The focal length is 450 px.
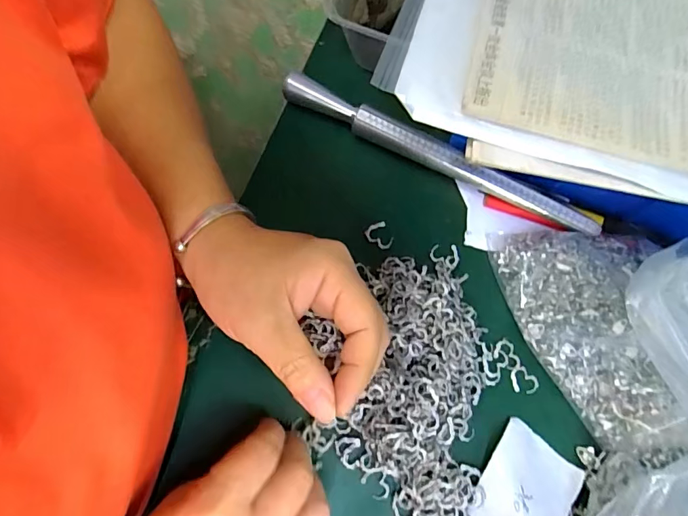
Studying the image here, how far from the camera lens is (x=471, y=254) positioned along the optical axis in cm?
31.2

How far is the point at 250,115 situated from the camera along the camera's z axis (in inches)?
49.38

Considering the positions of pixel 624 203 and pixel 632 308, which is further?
pixel 624 203

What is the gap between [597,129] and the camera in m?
0.227

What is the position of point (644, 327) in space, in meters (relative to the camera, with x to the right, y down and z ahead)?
(0.141, 0.033, 0.208)

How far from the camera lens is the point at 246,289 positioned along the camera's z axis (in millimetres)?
201

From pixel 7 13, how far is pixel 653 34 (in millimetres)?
306

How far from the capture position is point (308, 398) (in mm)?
202

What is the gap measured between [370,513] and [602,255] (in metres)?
0.217

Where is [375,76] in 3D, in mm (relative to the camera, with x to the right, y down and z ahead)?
(16, -93, 230)

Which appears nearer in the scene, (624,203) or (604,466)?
(604,466)

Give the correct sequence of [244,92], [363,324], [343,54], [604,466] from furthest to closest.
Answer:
[244,92] → [343,54] → [604,466] → [363,324]

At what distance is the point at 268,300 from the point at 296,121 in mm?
188

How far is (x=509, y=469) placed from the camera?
10.29 inches

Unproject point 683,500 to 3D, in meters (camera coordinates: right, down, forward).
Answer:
(0.150, 0.107, 0.197)

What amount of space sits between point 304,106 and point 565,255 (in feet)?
0.694

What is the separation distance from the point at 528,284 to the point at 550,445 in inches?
4.00

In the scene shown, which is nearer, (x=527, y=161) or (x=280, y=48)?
(x=527, y=161)

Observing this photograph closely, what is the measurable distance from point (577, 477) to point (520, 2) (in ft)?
0.921

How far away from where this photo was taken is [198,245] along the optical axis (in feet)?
0.718

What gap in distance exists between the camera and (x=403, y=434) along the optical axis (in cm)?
25.5

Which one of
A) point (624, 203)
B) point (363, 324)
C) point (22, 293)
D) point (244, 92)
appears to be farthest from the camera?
point (244, 92)

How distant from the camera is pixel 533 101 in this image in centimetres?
22.9
